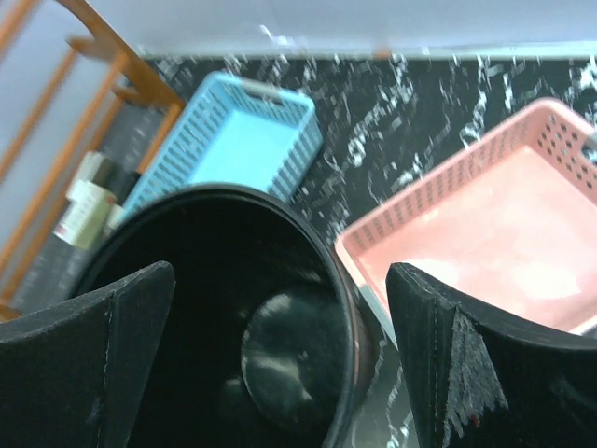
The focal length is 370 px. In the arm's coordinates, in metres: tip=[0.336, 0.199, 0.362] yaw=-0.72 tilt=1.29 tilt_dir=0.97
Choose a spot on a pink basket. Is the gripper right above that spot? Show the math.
Pink basket: at (498, 223)
Spot straight below the gripper: (387, 340)
Offset right in the picture ≈ 0.150 m
Offset up in the picture ≈ 0.133 m
Picture right, in the arm's axes = (cos(yaw), sin(yaw)) = (cos(-0.72), sin(-0.72)) = (0.752, -0.659)
Picture up, in the arm's axes = (-sin(yaw), cos(yaw)) = (0.659, 0.752)
Move = offset right × picture right + offset up × picture up = 0.150 × (0.752, -0.659) + 0.133 × (0.659, 0.752) = (0.200, 0.001) m
New position = tip + move = (0.336, 0.199) + (0.200, 0.001) = (0.536, 0.200) m
Length of the move = √(0.200² + 0.001²) = 0.200 m
Lined up (within 0.02 m)? 0.200 ≥ 0.02, so no
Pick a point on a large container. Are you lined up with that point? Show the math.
Large container: at (262, 366)
Spot straight below the gripper: (387, 340)
Offset right in the picture ≈ -0.165 m
Offset up in the picture ≈ -0.027 m
Picture right, in the arm's axes = (cos(yaw), sin(yaw)) = (cos(-0.72), sin(-0.72)) = (0.752, -0.659)
Picture up, in the arm's axes = (-sin(yaw), cos(yaw)) = (0.659, 0.752)
Move = offset right × picture right + offset up × picture up = -0.165 × (0.752, -0.659) + (-0.027) × (0.659, 0.752) = (-0.142, 0.088) m
New position = tip + move = (0.336, 0.199) + (-0.142, 0.088) = (0.194, 0.287) m
Length of the move = √((-0.142)² + 0.088²) = 0.167 m
Lined up (within 0.02 m)? 0.167 ≥ 0.02, so no
